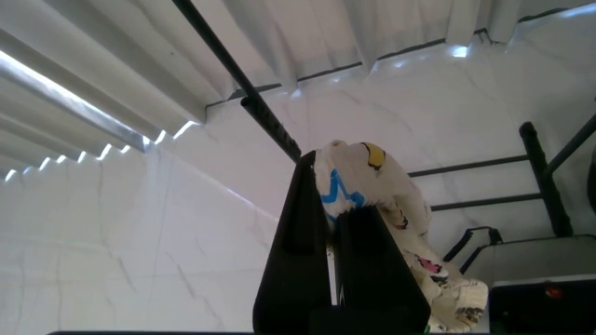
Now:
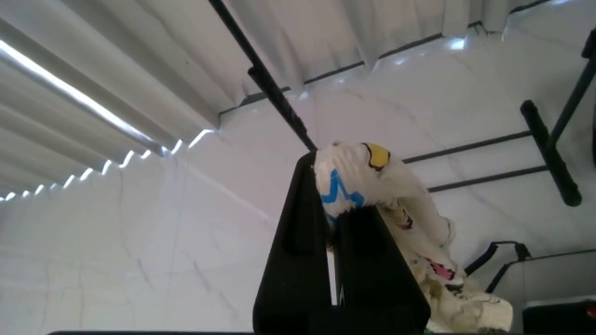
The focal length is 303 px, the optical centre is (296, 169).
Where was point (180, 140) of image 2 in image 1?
[163, 131]
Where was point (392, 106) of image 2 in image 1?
[389, 114]
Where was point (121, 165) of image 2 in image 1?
[98, 157]
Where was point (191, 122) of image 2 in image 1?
[176, 114]
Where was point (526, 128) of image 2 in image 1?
[524, 152]
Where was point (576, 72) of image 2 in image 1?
[579, 95]
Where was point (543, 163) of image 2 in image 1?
[537, 190]
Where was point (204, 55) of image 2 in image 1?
[190, 46]
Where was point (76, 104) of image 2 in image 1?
[48, 94]
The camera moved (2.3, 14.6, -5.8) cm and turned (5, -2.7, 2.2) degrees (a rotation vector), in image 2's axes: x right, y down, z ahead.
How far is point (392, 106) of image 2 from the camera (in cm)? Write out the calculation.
In image 1: (389, 114)
Lens distortion: small
Without the rotation = (389, 114) rotated by (-5, 2.7, -2.2) degrees = (402, 137)
Shift in y = 137 - 106 = 31 px
Pixels from centre = 137 - 169 = -32 px
Depth = (focal length * move down - pixels from centre * move ahead) / shift = (303 * 14.6 - (-32) * (-5.8)) / 31 = (4423.8 - 185.6) / 31 = 4238.2 / 31 = 136.7 cm
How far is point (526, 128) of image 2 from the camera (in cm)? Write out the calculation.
In image 1: (524, 152)
Lens distortion: small
Without the rotation = (524, 152) rotated by (-5, 2.7, -2.2) degrees = (546, 169)
Shift in y = 169 - 128 = 41 px
Pixels from centre = 169 - 169 = 0 px
Depth = (focal length * move down - pixels from centre * move ahead) / shift = (303 * 14.6 - 0 * (-5.8)) / 41 = (4423.8 - 0) / 41 = 4423.8 / 41 = 107.9 cm
